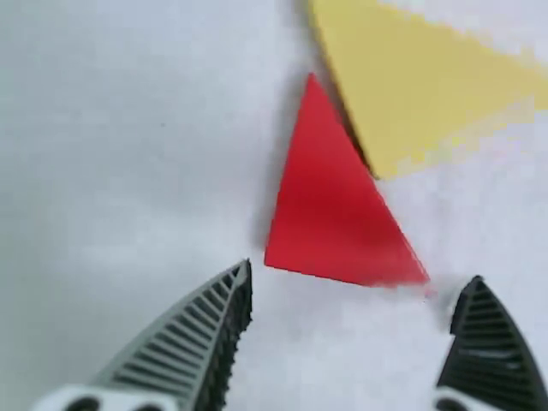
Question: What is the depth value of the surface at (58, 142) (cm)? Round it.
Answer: I'd estimate 13 cm.

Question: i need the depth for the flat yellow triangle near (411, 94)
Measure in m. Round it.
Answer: Depth: 0.11 m.

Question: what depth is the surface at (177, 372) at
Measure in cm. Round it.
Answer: It's roughly 8 cm from the lens.

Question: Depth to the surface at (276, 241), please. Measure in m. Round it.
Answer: 0.13 m.

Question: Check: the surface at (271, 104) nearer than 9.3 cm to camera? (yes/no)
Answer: no

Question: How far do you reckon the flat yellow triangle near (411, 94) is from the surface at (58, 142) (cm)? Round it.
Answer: My estimate is 11 cm.

